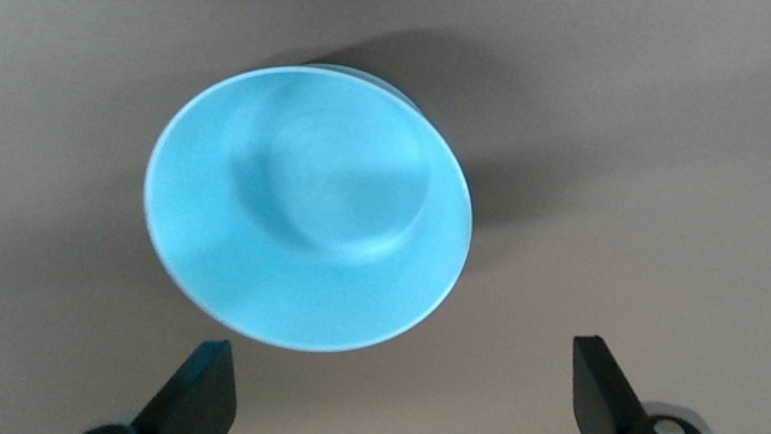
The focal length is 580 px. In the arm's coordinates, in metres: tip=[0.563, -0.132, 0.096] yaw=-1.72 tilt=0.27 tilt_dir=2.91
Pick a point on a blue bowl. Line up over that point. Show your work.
Blue bowl: pixel (307, 227)
Spot straight below the gripper: (420, 187)
Gap right in the picture ≈ -0.052 m
Gap up in the picture ≈ -0.020 m
Picture right, in the arm's axes = (cos(yaw), sin(yaw)) = (cos(-1.72), sin(-1.72)) = (-0.149, -0.989)
Picture up, in the arm's axes = (-sin(yaw), cos(yaw)) = (0.989, -0.149)
Move = gap right · picture right + gap up · picture up = -0.052 · (-0.149, -0.989) + (-0.020) · (0.989, -0.149) = (-0.012, 0.054) m
Target = tip + move = (0.563, -0.132) + (-0.012, 0.054) = (0.551, -0.078) m
Distance to move = √((-0.012)² + 0.054²) = 0.055 m
Lined up already (within 0.02 m)? 0.055 ≥ 0.02, so no
